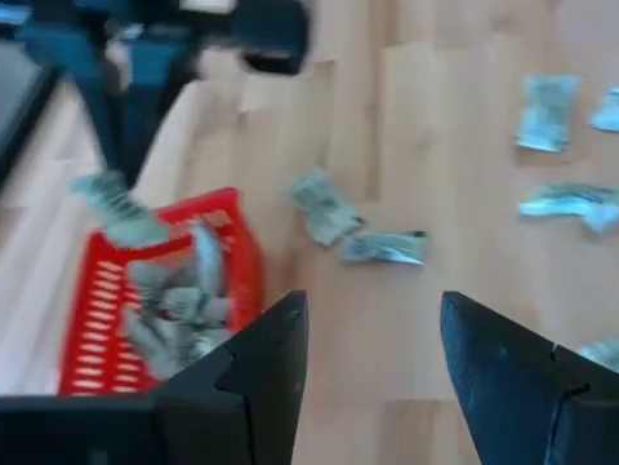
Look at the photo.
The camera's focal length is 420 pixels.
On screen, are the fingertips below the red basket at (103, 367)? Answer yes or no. No.
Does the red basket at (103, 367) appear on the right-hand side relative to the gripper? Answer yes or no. No.
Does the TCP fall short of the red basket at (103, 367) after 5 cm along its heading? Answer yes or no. Yes.
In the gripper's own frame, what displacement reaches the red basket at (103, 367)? Left: 15.3 cm, down: 10.5 cm and forward: 11.3 cm.
